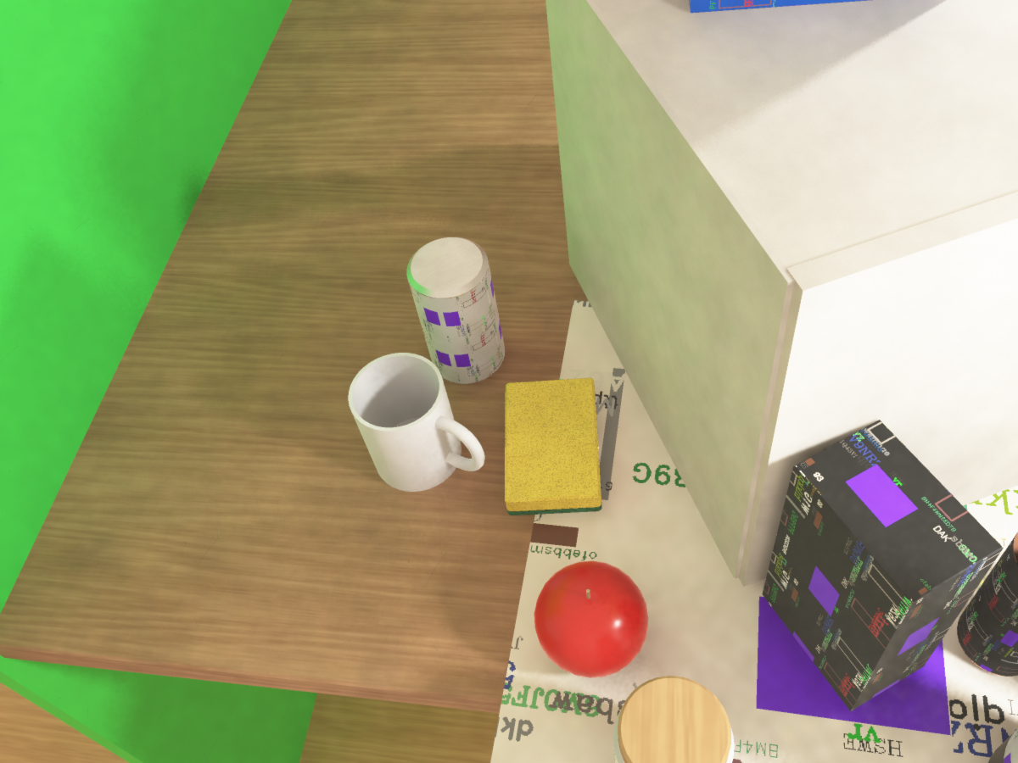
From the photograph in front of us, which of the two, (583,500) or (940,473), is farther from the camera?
(583,500)

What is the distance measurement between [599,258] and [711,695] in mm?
369

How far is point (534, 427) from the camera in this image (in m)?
0.771

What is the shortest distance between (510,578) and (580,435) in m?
0.127

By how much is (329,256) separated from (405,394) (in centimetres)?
23.1

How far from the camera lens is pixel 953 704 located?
0.632 metres

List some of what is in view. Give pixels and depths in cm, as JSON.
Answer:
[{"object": "can", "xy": [457, 309], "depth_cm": 75.2}, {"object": "sponge", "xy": [551, 448], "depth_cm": 75.8}]

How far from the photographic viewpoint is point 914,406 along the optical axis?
0.563m

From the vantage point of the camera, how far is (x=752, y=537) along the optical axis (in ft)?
2.090

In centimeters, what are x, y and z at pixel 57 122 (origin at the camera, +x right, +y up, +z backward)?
(-37.6, 21.6, -79.3)

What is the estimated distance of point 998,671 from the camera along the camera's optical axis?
631 mm

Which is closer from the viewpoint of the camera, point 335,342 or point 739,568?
point 739,568

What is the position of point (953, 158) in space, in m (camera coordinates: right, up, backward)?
(0.223, 0.112, -0.477)

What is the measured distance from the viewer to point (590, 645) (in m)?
0.621

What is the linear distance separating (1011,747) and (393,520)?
451 millimetres

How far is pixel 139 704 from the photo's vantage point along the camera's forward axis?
3.155ft

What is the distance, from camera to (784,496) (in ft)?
1.971
